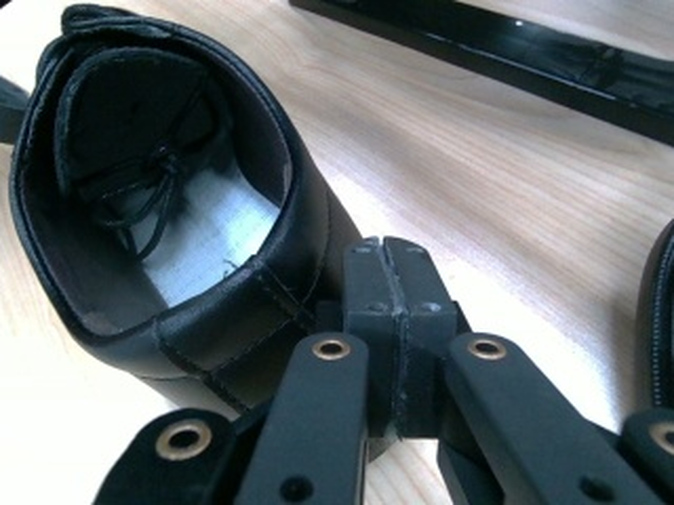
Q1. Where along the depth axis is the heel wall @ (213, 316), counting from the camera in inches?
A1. Approx. 3.4 in

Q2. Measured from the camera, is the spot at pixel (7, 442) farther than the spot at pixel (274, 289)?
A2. Yes

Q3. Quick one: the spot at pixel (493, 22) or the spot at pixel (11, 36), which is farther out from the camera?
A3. The spot at pixel (11, 36)

